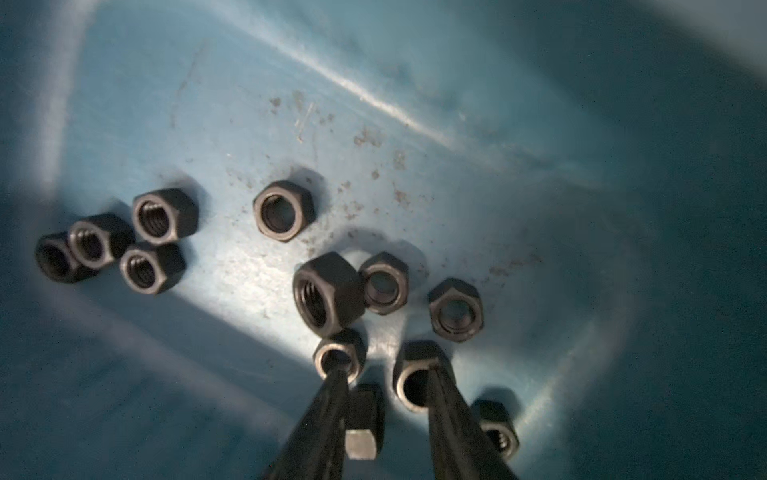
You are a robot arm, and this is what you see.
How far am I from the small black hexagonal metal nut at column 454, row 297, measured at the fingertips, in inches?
1.5 in.
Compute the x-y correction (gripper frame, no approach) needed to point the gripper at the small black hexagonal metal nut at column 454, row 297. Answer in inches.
Right: 0.9 in and up: 1.2 in.
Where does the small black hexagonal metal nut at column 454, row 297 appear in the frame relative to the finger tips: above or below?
Above.
